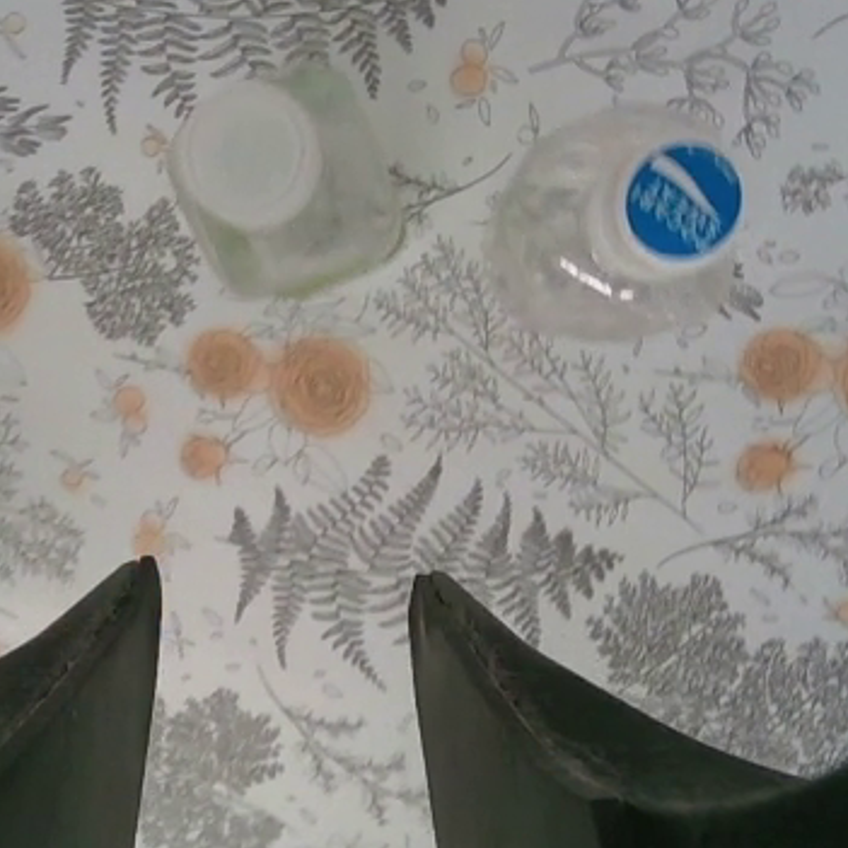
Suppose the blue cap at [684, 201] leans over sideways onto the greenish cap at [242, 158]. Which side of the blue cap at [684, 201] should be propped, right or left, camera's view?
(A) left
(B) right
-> (A) left
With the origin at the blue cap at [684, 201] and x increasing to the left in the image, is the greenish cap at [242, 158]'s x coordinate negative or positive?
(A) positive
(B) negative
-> (A) positive
